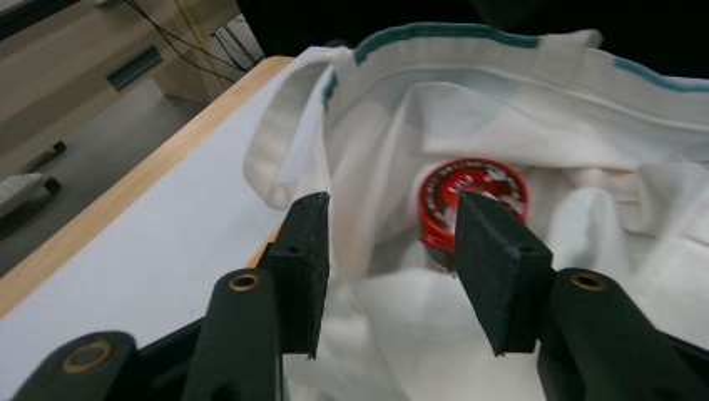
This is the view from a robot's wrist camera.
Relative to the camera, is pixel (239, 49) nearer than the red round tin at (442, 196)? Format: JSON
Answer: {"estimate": false}
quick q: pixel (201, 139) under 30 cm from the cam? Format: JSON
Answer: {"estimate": false}
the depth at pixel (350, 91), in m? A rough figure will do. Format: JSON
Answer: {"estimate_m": 0.23}
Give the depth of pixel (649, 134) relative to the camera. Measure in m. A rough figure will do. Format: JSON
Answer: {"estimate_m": 0.24}
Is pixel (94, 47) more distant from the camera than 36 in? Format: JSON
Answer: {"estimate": true}
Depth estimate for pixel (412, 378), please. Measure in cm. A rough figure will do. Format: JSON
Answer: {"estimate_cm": 21}
